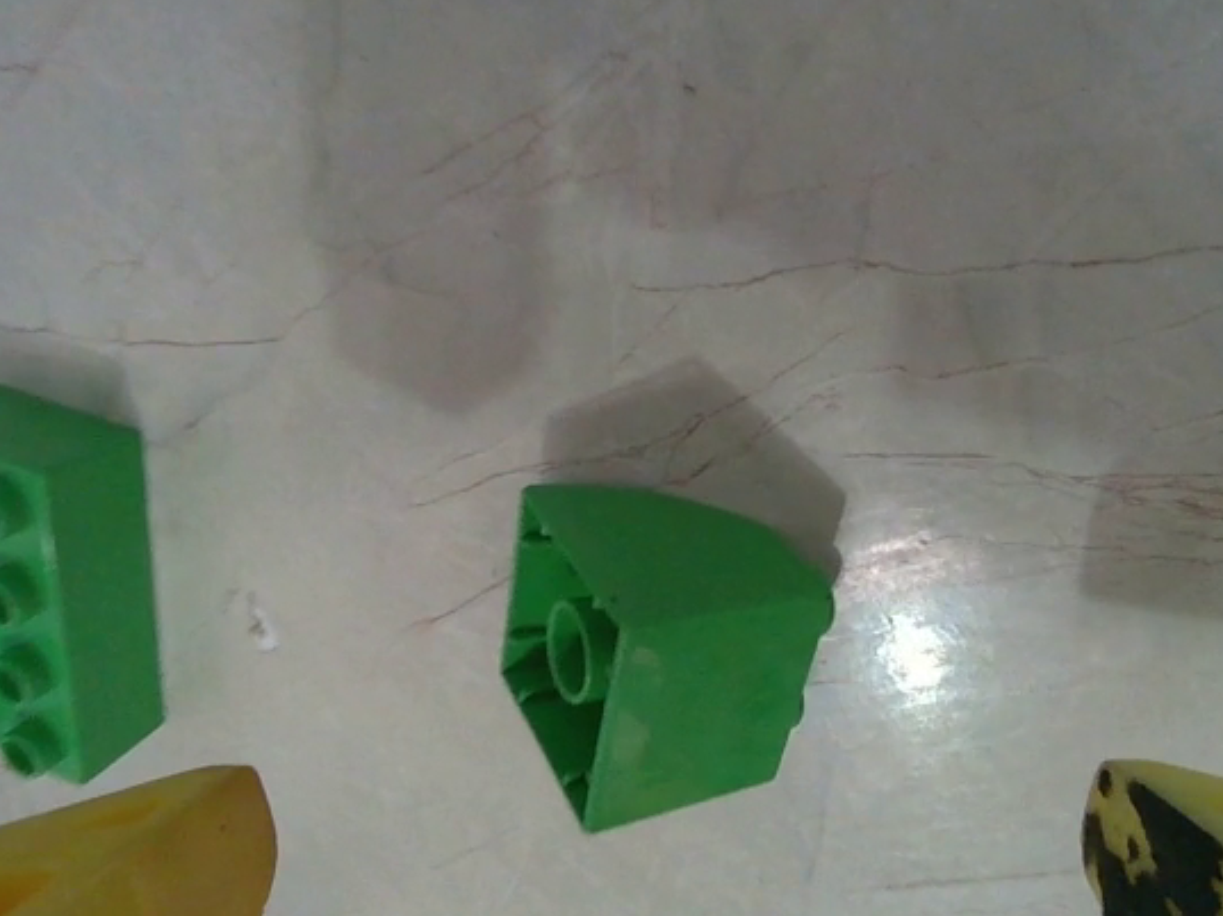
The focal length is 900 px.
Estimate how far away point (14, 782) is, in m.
0.198
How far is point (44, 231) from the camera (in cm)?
13.7
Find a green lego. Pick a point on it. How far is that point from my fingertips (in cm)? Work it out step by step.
Where the fingertips would meet: pixel (675, 810), depth ≈ 9.3 cm
Green lego: pixel (51, 673), depth ≈ 14.9 cm
Forward = object depth − fingertip depth = 14.9 − 9.3 = 5.6 cm
Right of the fingertips ≈ -10.4 cm
Down from the fingertips ≈ -0.1 cm
Straight-line distance = √(forward² + right² + down²) = √(5.6² + (-10.4)² + (-0.1)²) = 11.8 cm
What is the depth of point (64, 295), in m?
0.141
